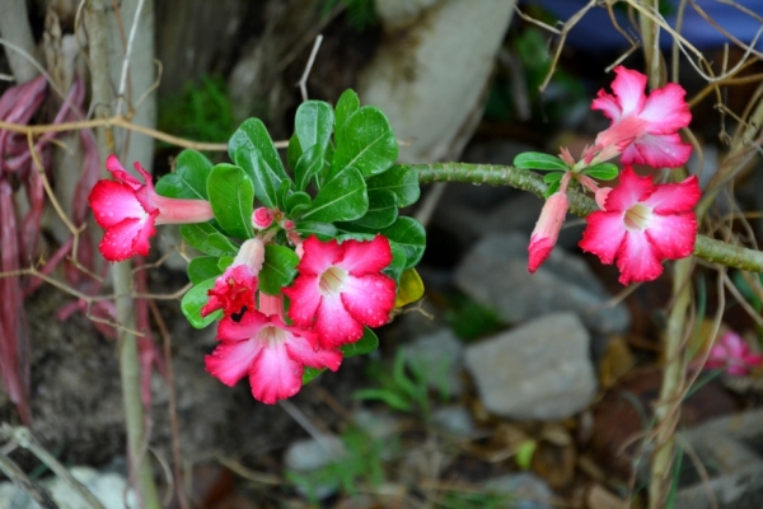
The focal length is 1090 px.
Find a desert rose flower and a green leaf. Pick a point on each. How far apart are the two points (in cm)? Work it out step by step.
Desert rose flower: pixel (267, 355), depth ≈ 52.6 cm
Green leaf: pixel (232, 199), depth ≈ 52.1 cm
Difference across the image ≈ 7.7 cm
Depth difference = 52.6 - 52.1 = 0.5 cm
Total distance = √(difference across the image² + depth difference²) = √(7.7² + 0.5²) = 7.7 cm
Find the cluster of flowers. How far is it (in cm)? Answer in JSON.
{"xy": [249, 311], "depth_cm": 50.0}
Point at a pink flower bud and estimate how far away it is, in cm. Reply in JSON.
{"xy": [547, 229], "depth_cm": 50.6}
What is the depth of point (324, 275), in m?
0.50
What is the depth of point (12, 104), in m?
0.70
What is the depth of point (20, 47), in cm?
70.9
